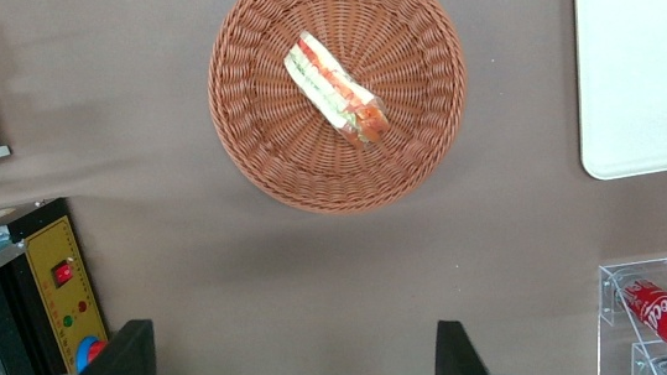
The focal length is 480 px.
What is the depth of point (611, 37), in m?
0.586
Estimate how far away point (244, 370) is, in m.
0.690
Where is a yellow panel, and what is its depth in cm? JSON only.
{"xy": [61, 281], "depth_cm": 58.5}
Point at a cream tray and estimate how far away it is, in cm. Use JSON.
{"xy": [654, 57], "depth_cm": 59.2}
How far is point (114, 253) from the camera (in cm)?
64.6
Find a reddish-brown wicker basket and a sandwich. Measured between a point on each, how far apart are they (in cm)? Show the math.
Reddish-brown wicker basket: at (259, 131), depth ≈ 59.5 cm
Sandwich: at (334, 88), depth ≈ 49.6 cm
Difference across the image ≈ 10.0 cm
Depth difference = 59.5 - 49.6 = 9.9 cm
Total distance = √(difference across the image² + depth difference²) = √(10.0² + 9.9²) = 14.1 cm
